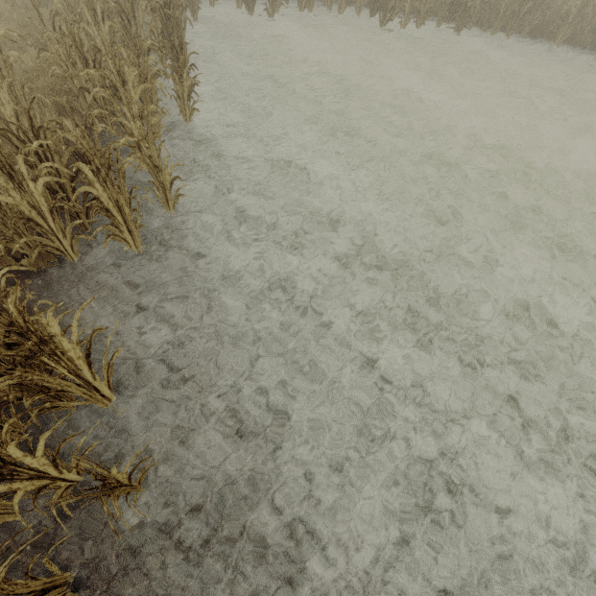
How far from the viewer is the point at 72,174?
394 cm

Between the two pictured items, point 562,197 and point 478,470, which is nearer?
point 478,470

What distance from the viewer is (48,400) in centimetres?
295

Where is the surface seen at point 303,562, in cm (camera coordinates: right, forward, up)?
(5, 301, -261)

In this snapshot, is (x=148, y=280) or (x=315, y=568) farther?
(x=148, y=280)

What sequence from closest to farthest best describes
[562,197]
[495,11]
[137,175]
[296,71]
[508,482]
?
[508,482] < [137,175] < [562,197] < [296,71] < [495,11]

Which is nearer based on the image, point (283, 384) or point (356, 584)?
point (356, 584)

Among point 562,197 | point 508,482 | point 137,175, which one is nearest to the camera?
point 508,482

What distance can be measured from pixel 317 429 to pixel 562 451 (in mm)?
3182

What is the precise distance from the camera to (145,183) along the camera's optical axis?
576 centimetres

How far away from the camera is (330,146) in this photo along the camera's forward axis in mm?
7307

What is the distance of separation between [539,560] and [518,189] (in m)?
7.19

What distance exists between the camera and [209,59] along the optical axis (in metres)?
9.11

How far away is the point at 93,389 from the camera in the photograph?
3.17m

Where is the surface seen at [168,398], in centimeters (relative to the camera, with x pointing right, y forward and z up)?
(-157, 370, -122)

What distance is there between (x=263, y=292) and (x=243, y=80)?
23.7 ft

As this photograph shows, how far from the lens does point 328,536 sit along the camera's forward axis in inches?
124

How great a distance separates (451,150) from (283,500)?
340 inches

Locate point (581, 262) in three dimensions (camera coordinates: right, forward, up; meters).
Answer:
(5.56, 6.07, 0.70)

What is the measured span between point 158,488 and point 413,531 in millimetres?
2727

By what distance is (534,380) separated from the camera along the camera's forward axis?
4467 millimetres

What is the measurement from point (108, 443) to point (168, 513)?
1000 millimetres

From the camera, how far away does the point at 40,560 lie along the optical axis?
2.78 metres
